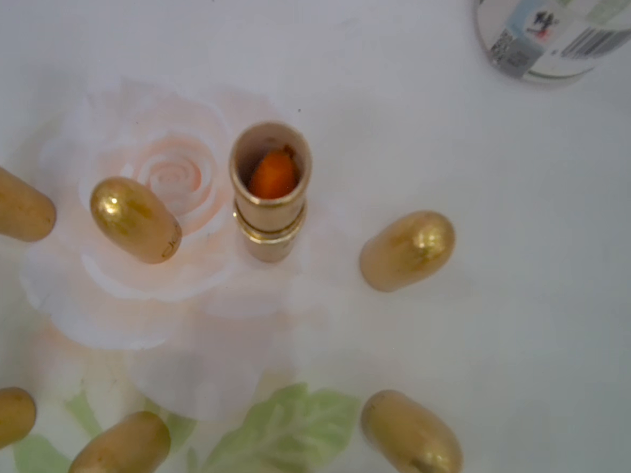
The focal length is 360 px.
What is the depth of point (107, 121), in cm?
13.5
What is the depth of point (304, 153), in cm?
7.2
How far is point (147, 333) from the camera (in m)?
0.13
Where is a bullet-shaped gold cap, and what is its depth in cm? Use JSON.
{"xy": [132, 216], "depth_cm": 9.7}
